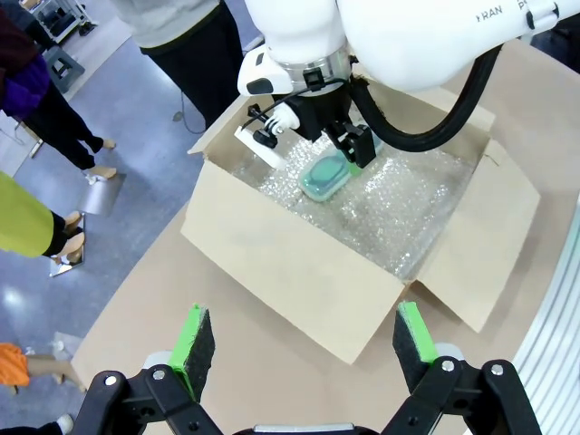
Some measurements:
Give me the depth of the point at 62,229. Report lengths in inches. I'd say 58.4 inches.
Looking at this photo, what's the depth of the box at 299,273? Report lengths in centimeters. I'd estimate 41.5 centimeters.
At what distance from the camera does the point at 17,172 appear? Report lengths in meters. Close to 2.235 meters.
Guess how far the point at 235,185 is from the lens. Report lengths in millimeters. Roughly 458 millimeters.
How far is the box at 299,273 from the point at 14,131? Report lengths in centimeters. About 322.0 centimeters apart.
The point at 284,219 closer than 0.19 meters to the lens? no
